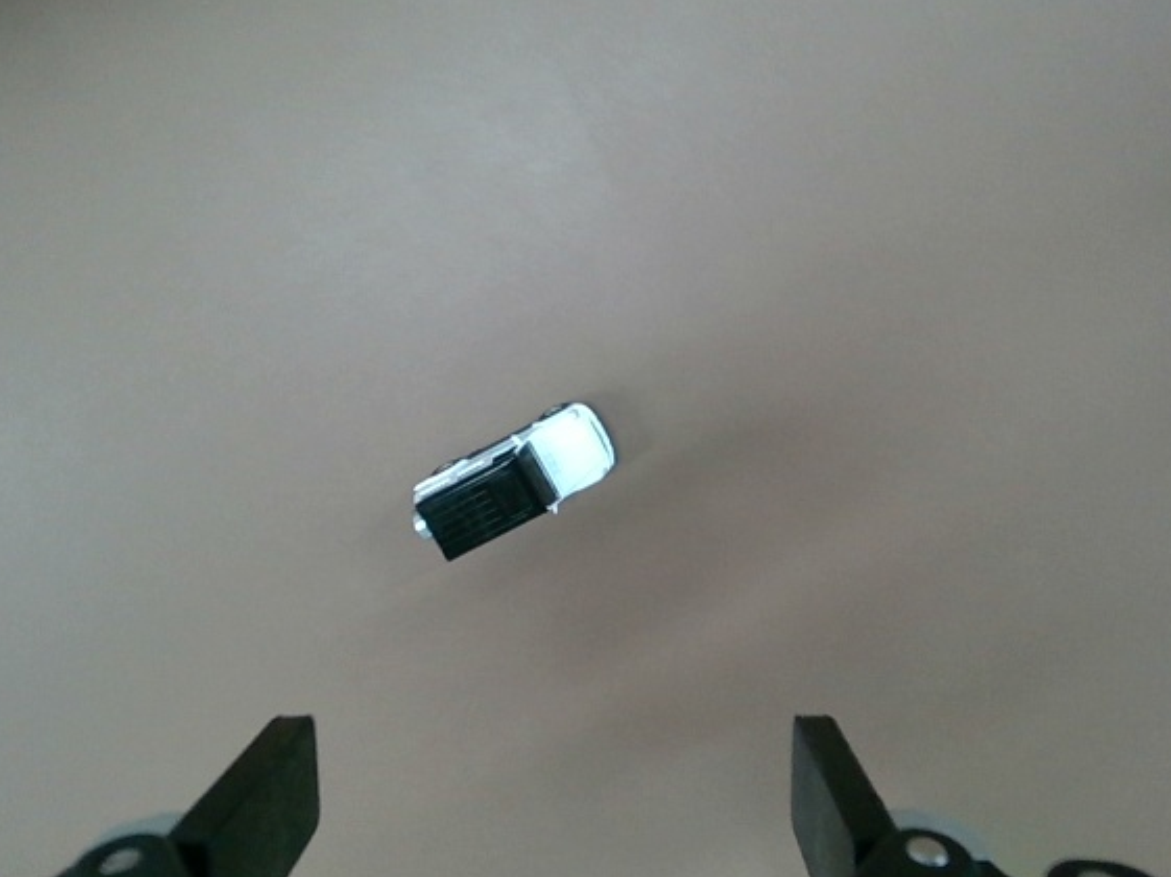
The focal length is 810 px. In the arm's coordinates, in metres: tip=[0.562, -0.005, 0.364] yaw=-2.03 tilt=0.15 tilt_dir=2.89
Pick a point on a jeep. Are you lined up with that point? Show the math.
Jeep: pixel (514, 483)
Going straight down, the gripper lands at: (572, 388)
Gap right in the image: about -0.036 m
Gap up in the image: about -0.049 m
Image right, in the arm's axes = (cos(yaw), sin(yaw)) = (cos(-2.03), sin(-2.03)) = (-0.443, -0.896)
Image up, in the arm's axes = (-sin(yaw), cos(yaw)) = (0.896, -0.443)
Move = gap right * image right + gap up * image up = -0.036 * (-0.443, -0.896) + (-0.049) * (0.896, -0.443) = (-0.028, 0.054) m
New position = tip + move = (0.562, -0.005) + (-0.028, 0.054) = (0.534, 0.049) m
Length of the move = sqrt((-0.028)^2 + 0.054^2) = 0.061 m
Lined up (within 0.02 m)? 0.061 >= 0.02, so no
